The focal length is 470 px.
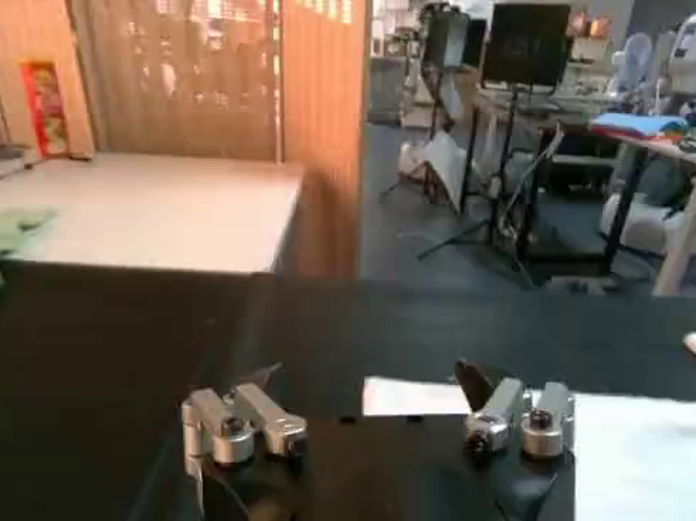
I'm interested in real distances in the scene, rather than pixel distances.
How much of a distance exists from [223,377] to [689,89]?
324.1 cm

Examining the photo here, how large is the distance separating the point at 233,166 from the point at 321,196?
0.715 feet

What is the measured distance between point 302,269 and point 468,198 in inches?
103.62

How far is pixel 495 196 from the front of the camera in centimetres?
241.6

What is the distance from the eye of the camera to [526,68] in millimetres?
2119

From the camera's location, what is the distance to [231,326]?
515 millimetres

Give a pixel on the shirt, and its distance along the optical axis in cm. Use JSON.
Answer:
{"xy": [693, 426], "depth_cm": 40.4}

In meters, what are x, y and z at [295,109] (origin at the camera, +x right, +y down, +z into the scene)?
(-0.133, -0.385, 1.192)

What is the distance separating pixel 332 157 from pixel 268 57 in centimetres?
36.6

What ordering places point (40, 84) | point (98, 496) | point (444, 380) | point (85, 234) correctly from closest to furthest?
1. point (98, 496)
2. point (444, 380)
3. point (85, 234)
4. point (40, 84)

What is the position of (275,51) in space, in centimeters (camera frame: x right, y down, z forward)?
(-18.6, -53.8, 120.0)

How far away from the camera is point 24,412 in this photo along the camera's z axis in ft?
1.283

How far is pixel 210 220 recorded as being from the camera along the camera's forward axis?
79.2 cm

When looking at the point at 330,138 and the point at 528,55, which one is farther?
the point at 528,55

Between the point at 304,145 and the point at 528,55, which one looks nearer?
the point at 304,145

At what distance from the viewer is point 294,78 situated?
3.852 feet

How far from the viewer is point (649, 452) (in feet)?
1.242

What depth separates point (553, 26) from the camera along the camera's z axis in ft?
6.612
